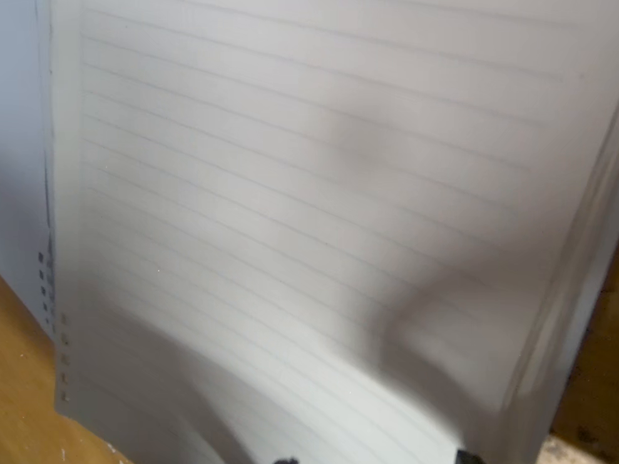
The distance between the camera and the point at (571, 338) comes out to 8.6 cm.
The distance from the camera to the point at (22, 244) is 24.9 cm.
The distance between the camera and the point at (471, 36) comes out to 8.4 cm.
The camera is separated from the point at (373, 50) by 9.6 cm.
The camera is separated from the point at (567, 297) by 8.5 cm.
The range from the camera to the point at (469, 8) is 8.3 cm.
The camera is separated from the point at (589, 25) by 7.2 cm.
